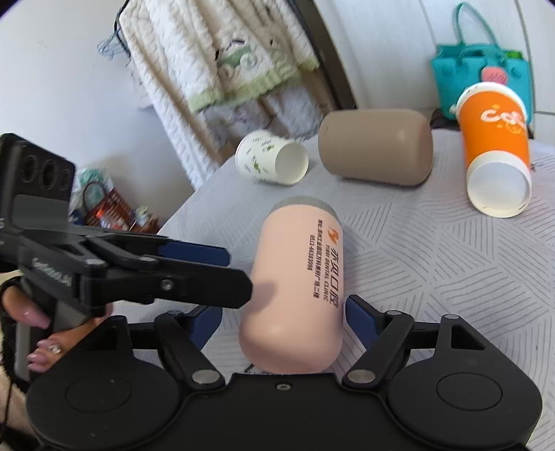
A straight line from the orange cup located at x=495, y=147 to the spot at pixel x=298, y=284 would be 18 centimetres long.
The z-distance from the camera to the orange cup located at x=495, y=147 is 14 centimetres.
Measured from the camera, the fluffy white robe located at x=216, y=55 is 62 centimetres away.
The straight-line distance between the tan cup located at x=375, y=150 and the spot at pixel x=278, y=261 is 15 centimetres.
Ranking the pink cup located at x=297, y=278 and the white paper cup located at x=269, y=161 by depth, the farther comes out as the white paper cup.
